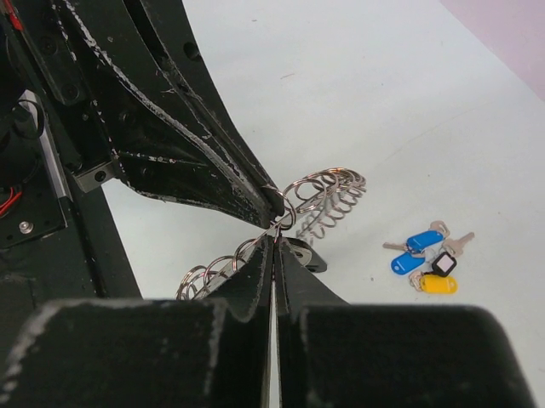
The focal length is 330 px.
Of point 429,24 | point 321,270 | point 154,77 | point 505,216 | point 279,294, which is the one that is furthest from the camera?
point 429,24

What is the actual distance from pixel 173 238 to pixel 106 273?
8.3 cm

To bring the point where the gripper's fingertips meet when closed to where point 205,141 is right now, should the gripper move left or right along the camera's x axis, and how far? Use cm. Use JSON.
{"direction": "left", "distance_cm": 2.7}

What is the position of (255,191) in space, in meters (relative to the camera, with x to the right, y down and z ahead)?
(-0.009, -0.006, 0.141)

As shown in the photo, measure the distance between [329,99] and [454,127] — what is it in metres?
0.20

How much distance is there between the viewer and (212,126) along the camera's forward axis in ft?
0.46

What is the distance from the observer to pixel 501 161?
498 mm

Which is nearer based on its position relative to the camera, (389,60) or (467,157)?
(467,157)

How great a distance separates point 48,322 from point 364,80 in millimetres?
579

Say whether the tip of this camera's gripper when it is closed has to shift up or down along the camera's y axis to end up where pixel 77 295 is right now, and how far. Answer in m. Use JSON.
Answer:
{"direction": "down", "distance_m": 0.080}

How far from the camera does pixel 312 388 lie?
0.101ft

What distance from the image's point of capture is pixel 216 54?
53.4 cm

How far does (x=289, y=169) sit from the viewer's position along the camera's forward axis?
0.46 m

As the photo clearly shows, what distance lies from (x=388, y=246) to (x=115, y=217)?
1.115 feet

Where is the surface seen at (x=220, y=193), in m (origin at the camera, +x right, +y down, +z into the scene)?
(-0.025, -0.006, 0.151)

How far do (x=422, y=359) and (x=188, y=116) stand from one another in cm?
12.5

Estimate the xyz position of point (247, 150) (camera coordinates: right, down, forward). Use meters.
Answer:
(-0.012, -0.024, 0.143)

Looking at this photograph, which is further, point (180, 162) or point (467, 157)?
point (467, 157)

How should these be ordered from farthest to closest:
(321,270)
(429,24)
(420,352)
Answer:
(429,24) → (321,270) → (420,352)

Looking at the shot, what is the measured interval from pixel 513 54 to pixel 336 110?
35.4 cm

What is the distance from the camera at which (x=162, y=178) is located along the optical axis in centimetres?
16.9

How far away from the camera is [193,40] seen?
14.4 centimetres

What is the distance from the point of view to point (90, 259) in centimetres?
38.2

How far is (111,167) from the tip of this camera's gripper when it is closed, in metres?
0.09

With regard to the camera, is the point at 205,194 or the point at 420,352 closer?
the point at 420,352

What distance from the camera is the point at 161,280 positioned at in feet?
1.24

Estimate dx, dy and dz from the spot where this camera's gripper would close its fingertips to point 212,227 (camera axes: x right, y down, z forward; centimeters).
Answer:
(-7.7, 0.9, 26.0)
